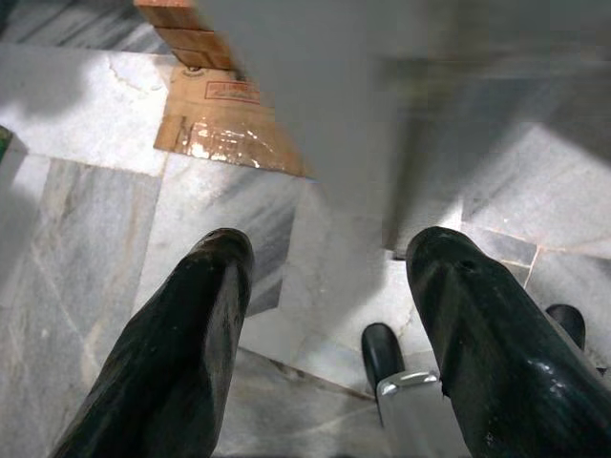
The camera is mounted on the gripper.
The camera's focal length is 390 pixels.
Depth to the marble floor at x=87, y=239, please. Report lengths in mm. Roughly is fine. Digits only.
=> 818
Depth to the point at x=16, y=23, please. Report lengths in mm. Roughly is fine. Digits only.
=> 957
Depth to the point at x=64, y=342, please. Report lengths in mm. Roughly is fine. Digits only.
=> 789
